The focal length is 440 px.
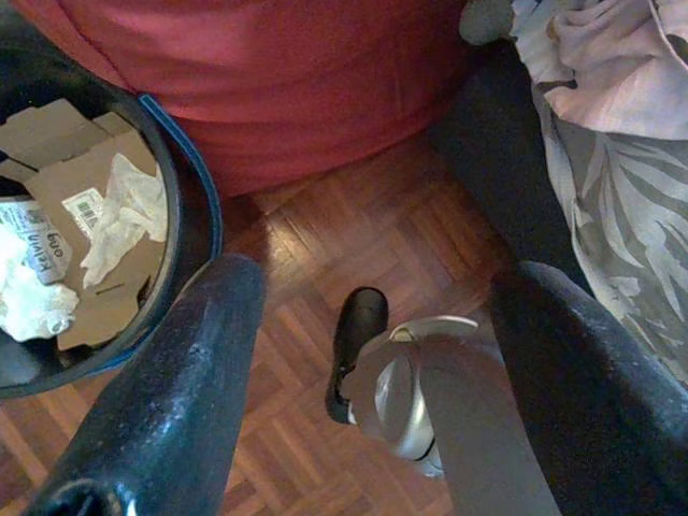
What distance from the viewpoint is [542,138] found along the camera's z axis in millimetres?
416

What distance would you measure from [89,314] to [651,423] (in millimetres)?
498

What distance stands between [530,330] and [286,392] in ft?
1.97

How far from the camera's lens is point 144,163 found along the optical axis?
0.46 meters

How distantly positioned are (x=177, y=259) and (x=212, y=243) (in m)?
0.08

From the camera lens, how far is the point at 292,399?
0.64 metres

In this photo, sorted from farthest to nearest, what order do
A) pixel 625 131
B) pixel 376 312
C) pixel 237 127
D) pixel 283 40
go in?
pixel 376 312
pixel 237 127
pixel 283 40
pixel 625 131

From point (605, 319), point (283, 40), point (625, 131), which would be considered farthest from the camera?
point (283, 40)

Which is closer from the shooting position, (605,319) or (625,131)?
(605,319)

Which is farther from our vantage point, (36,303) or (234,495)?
(234,495)

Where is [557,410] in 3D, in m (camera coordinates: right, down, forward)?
(0.037, 0.027, 0.074)

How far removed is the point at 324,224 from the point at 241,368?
57.1cm

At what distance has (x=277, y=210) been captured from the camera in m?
0.64

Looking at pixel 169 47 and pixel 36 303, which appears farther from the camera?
pixel 36 303

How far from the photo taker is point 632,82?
247mm

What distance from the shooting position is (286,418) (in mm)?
641

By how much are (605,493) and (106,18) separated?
327mm

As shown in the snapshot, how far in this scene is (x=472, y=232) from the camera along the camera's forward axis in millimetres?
652

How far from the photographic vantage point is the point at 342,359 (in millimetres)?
599

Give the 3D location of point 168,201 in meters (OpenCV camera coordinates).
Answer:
(-0.139, -0.043, 0.343)

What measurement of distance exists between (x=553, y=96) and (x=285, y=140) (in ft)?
0.90

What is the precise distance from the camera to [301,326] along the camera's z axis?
64.3 cm

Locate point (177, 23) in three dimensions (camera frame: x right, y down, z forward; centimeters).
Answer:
(-10.7, -15.0, 27.7)
